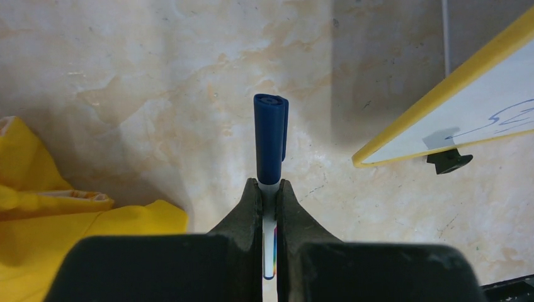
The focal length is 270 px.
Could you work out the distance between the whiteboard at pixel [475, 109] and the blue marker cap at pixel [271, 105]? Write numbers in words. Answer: ten centimetres
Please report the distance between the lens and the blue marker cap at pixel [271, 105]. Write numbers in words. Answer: ten centimetres
